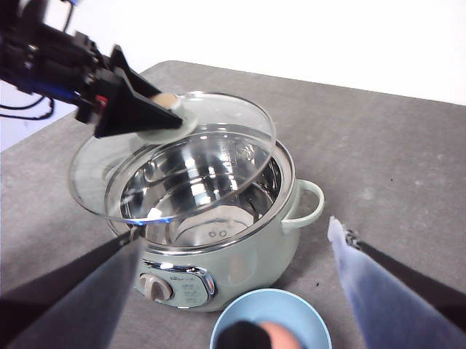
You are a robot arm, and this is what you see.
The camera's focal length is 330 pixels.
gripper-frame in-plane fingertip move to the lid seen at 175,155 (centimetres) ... left by 9.1, down by 7.6
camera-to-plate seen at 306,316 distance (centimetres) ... 36.0
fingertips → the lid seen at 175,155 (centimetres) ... 35.9
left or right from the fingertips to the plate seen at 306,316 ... right
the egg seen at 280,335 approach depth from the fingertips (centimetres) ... 16.5
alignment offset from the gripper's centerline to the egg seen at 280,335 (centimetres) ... right by 4.8, down by 23.3
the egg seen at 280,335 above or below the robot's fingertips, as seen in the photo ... below
